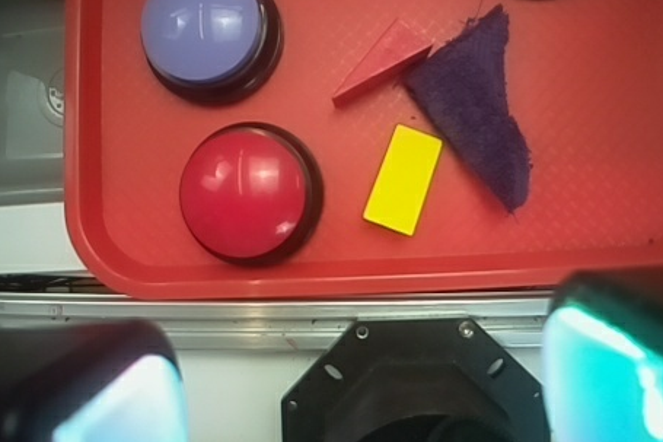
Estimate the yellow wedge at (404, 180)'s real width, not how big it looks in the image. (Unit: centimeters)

Maybe 3.1 centimeters.

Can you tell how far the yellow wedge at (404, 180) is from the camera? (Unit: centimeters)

Roughly 28.5 centimeters.

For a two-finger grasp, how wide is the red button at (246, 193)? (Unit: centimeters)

Around 7.4 centimeters across.

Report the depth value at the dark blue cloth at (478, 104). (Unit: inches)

Roughly 11.2 inches.

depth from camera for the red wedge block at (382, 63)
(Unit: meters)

Estimated at 0.276 meters.

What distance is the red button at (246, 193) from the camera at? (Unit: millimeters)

Its depth is about 263 millimeters.

